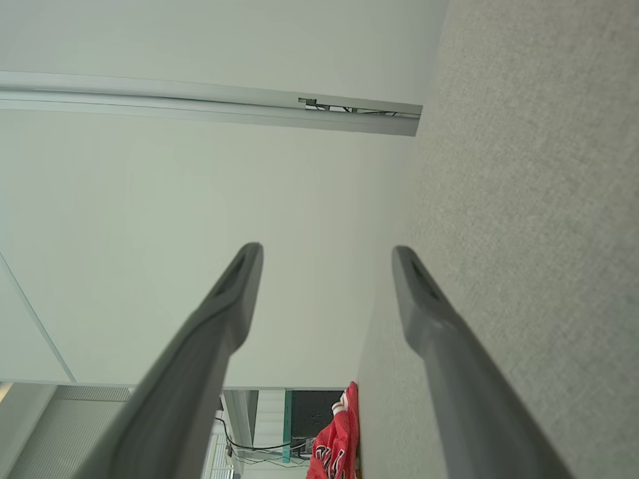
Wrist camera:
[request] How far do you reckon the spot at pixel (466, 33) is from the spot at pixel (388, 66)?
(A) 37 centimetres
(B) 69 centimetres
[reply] (A)
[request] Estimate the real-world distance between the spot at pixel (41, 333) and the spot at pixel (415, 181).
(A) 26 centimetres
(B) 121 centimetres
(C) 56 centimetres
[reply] (B)
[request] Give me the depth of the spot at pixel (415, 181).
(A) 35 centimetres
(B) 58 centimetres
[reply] (A)
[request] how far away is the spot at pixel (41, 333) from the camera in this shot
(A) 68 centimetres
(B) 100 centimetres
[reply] (B)
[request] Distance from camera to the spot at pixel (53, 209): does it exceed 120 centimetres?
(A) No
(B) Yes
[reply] (A)
